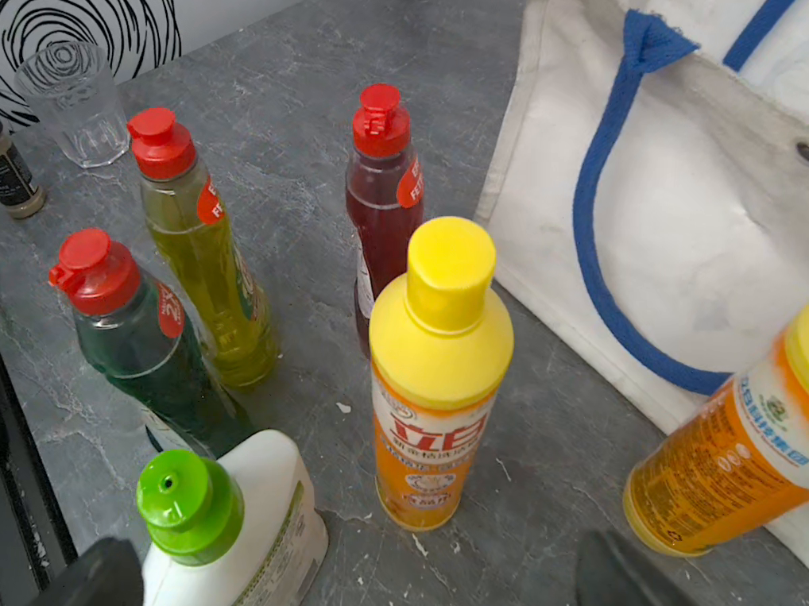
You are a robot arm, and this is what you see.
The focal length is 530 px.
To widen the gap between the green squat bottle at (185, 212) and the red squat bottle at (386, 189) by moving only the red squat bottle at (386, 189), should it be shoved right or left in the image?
Right
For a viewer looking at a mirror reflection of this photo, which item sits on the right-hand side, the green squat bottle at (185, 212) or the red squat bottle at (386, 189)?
The green squat bottle
